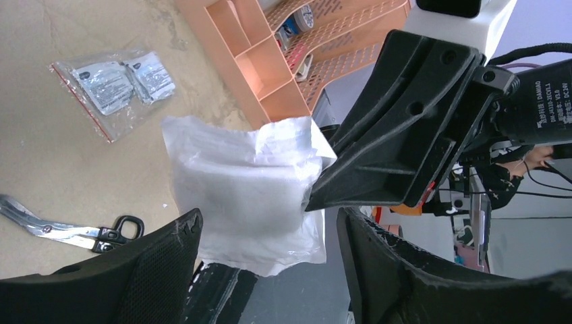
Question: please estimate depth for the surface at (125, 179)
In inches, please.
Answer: Roughly 12.8 inches from the viewpoint.

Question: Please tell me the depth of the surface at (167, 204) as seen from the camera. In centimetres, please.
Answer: Close to 36.9 centimetres.

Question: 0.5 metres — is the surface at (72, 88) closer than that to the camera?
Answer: yep

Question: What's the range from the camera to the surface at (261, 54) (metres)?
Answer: 0.495 metres.

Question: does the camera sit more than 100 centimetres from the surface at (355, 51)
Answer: nope

